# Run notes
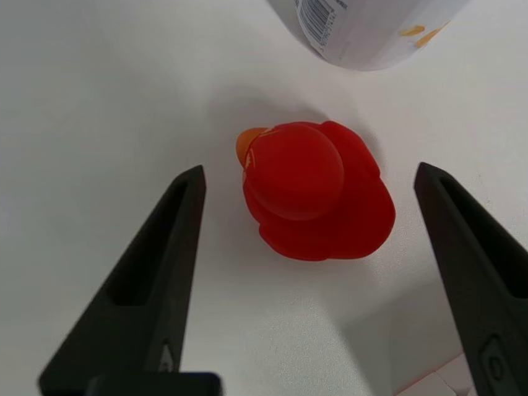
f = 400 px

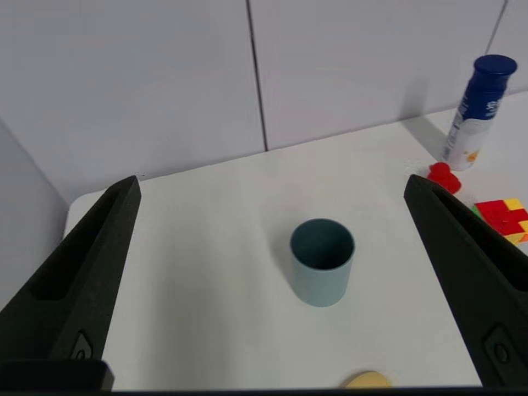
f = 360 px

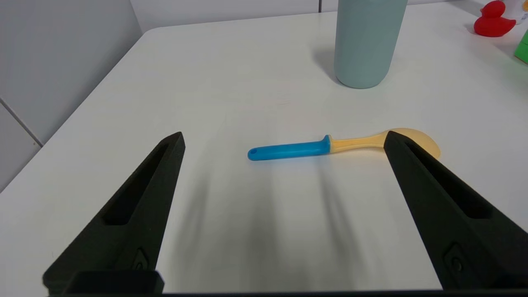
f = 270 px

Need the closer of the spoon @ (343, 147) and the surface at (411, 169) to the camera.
The surface at (411, 169)
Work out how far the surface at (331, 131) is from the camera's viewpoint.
Roughly 10.7 inches
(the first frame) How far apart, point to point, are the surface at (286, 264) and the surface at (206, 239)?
Roughly 1.2 inches
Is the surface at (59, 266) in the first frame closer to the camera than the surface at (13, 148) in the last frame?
Yes
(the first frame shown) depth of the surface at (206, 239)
Roughly 5.9 inches
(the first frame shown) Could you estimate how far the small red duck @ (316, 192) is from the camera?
Roughly 4.4 inches
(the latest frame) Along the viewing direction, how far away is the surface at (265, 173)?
Roughly 9.3 inches
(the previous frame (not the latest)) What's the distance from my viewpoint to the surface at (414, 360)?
Roughly 15.8 inches
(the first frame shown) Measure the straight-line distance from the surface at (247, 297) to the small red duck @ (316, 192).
Roughly 2.3 inches
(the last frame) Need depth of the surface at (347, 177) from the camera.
Roughly 8.9 inches
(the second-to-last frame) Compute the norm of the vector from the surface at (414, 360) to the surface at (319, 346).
Roughly 4.2 inches
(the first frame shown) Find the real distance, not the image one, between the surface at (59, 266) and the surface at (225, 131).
Roughly 3.1 inches
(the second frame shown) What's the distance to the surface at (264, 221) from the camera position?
Roughly 22.1 inches
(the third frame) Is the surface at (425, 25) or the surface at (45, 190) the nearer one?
The surface at (45, 190)
